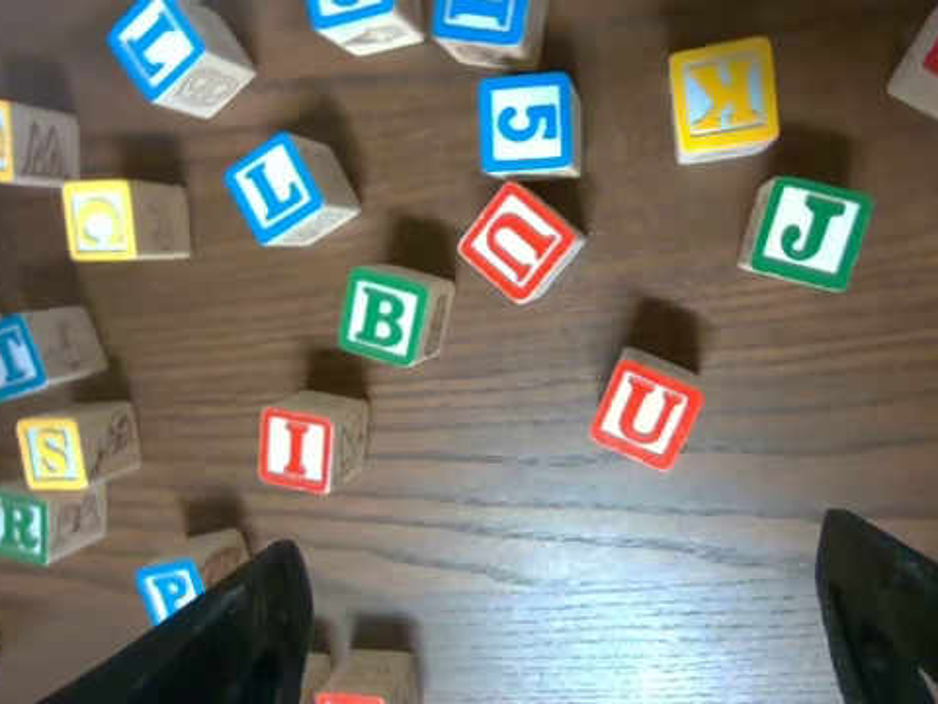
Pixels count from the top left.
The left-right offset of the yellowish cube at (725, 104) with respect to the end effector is 55 mm to the right.
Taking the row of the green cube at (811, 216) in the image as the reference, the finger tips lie below it.
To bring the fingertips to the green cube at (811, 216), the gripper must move 81 mm to the right, 28 mm up and 120 mm forward.
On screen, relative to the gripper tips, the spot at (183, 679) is lower.
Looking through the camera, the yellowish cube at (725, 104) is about 192 mm away.
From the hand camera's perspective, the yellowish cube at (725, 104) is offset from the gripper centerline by 59 mm up.
